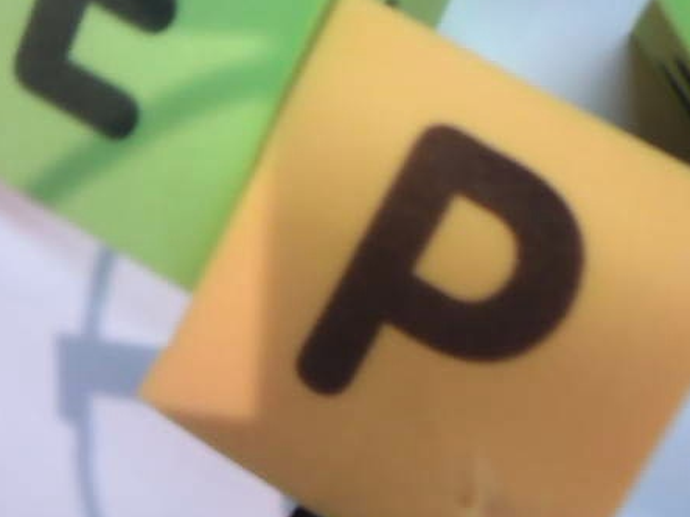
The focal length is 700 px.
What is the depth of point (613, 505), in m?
0.069
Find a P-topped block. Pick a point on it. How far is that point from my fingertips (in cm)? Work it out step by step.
Where the fingertips would meet: pixel (359, 457), depth ≈ 9.6 cm
P-topped block: pixel (466, 297), depth ≈ 7.0 cm
Forward = object depth − fingertip depth = 7.0 − 9.6 = -2.6 cm
Right of the fingertips ≈ 1.3 cm
Down from the fingertips ≈ -2.6 cm
Total distance = √(forward² + right² + down²) = √((-2.6)² + 1.3² + (-2.6)²) = 3.9 cm
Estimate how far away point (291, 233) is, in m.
0.074
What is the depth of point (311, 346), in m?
0.073
